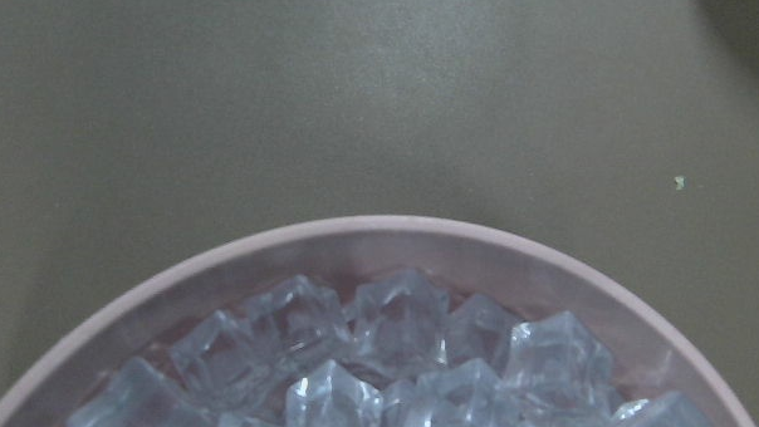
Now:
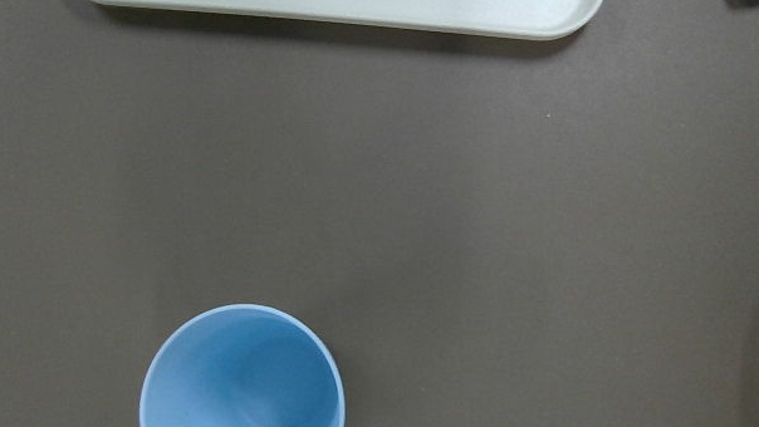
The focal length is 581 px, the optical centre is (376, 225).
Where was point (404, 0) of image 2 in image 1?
out of view
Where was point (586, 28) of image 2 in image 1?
out of view
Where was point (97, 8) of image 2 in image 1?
out of view
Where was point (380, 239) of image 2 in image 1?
out of view
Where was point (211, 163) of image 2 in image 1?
out of view
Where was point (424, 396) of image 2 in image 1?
out of view
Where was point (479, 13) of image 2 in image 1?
out of view
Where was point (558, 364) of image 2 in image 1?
out of view
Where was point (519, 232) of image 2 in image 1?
out of view
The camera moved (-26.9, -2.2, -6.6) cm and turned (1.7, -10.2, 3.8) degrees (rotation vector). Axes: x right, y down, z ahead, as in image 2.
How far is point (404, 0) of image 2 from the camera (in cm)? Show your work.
Same point in image 1: out of view, so can't triangulate
Depth ≈ 32.4 cm
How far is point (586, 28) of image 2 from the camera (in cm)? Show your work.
Same point in image 1: out of view, so can't triangulate
Depth ≈ 31.9 cm
